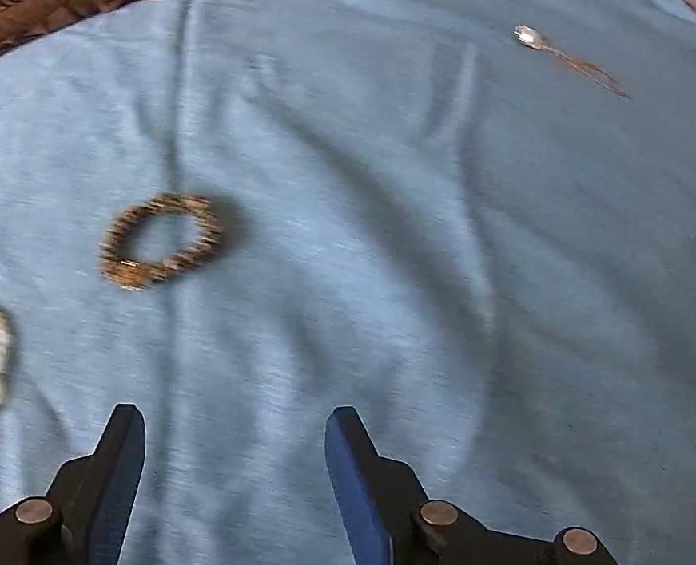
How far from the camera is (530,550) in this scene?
0.246 ft

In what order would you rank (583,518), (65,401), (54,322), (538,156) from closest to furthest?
(583,518) → (65,401) → (54,322) → (538,156)

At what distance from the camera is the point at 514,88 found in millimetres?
267

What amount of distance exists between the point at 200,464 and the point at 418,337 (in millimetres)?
97

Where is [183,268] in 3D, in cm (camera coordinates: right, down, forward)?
(-7.5, -0.7, 21.4)

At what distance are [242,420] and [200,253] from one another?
0.267 ft

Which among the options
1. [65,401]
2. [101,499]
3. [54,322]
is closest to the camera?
[101,499]

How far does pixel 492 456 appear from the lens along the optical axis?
16.4cm

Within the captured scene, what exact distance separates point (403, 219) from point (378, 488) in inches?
5.96

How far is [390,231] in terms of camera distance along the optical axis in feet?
0.719

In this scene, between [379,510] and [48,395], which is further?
[48,395]

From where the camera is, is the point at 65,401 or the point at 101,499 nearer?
the point at 101,499

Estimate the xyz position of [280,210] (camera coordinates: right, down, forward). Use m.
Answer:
(-0.032, -0.035, 0.231)

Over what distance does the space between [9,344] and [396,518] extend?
0.212m

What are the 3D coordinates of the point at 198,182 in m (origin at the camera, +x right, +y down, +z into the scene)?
(-0.077, -0.053, 0.246)

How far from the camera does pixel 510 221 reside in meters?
0.218

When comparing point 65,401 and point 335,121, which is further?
point 335,121

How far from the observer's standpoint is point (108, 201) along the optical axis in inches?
9.63

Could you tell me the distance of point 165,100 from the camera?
28.7 centimetres

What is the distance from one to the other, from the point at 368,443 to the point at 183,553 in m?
0.099

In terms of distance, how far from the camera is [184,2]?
0.370 metres

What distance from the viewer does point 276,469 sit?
0.548ft

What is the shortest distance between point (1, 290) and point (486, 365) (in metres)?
0.244
